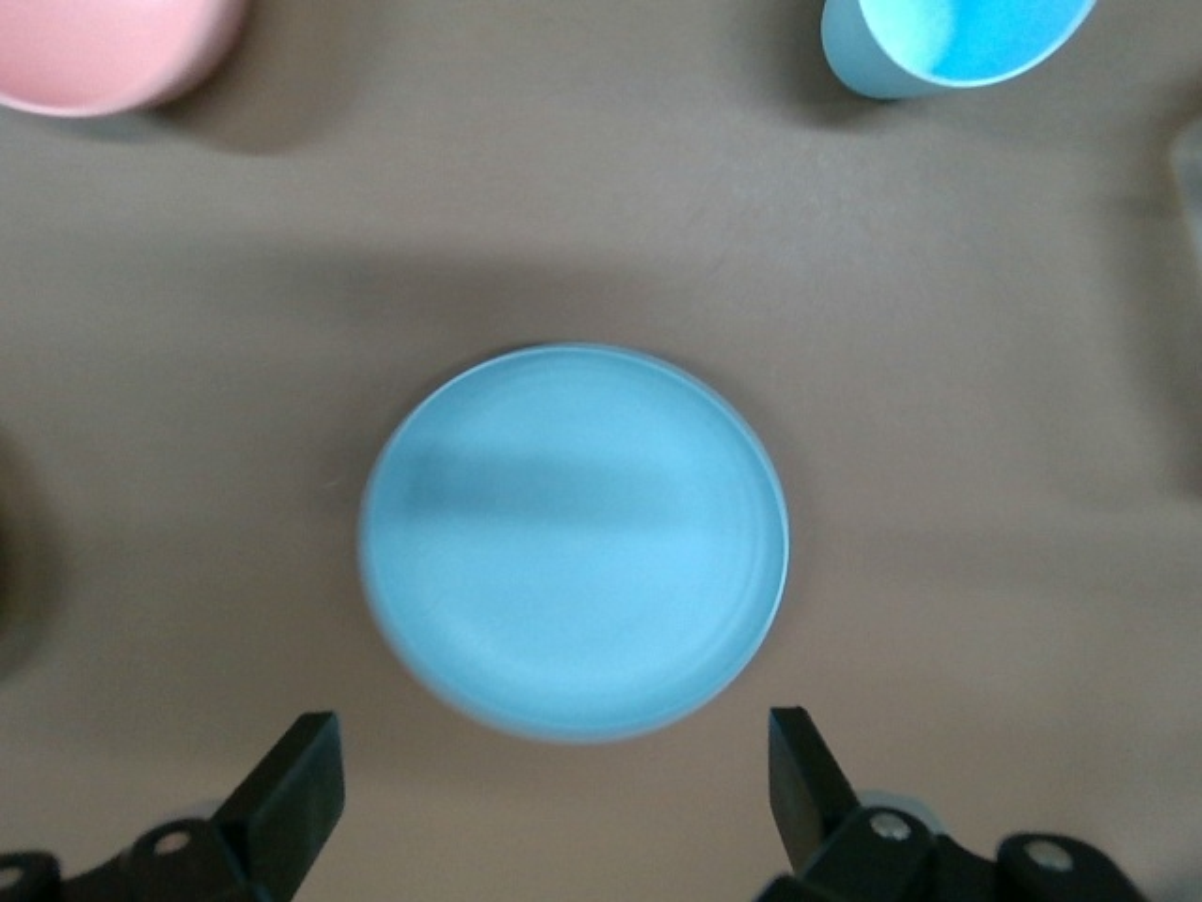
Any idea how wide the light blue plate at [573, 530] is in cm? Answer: 20.7 centimeters
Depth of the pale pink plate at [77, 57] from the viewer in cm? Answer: 29.4 centimeters
